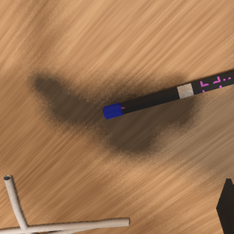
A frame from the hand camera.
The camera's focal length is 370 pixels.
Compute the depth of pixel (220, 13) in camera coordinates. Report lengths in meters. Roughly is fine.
Approx. 0.20 meters
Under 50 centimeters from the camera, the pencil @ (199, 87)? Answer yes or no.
Yes
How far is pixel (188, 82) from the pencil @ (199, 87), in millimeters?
Approx. 9 millimeters
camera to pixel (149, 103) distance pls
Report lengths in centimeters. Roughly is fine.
Approx. 23 centimeters
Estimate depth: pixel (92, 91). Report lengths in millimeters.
Approx. 230 millimeters
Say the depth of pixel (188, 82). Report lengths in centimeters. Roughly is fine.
Approx. 23 centimeters
